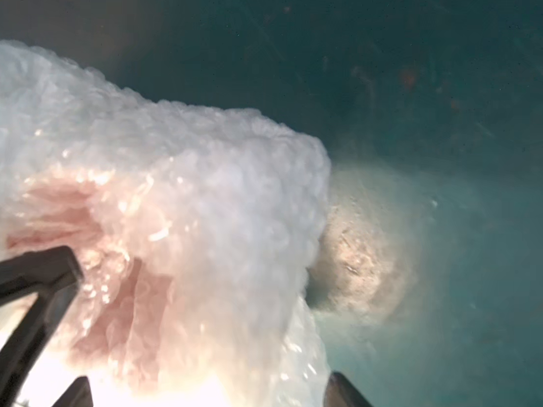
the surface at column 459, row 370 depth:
183 mm.
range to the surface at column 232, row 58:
150 mm.
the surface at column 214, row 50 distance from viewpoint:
150 mm.
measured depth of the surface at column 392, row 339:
183 mm.
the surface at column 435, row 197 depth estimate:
159 mm.
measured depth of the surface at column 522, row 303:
169 mm.
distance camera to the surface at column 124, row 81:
157 mm.
